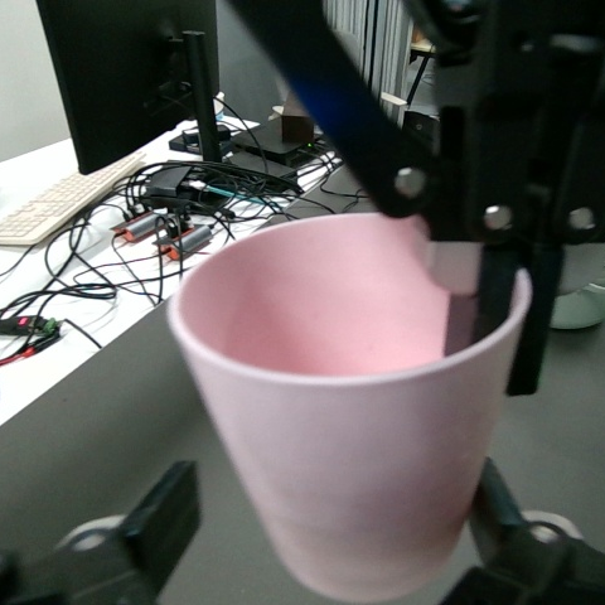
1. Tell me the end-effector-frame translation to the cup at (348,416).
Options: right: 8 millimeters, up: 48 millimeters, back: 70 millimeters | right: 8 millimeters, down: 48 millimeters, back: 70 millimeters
right: 8 millimeters, up: 48 millimeters, back: 70 millimeters
